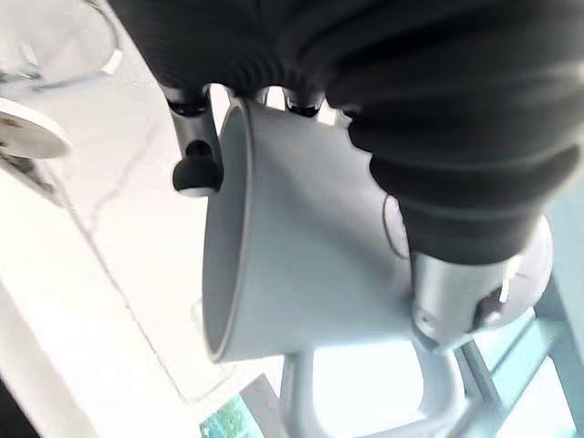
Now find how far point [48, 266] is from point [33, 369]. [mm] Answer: 173 mm
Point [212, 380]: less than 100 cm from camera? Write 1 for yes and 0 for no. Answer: 1
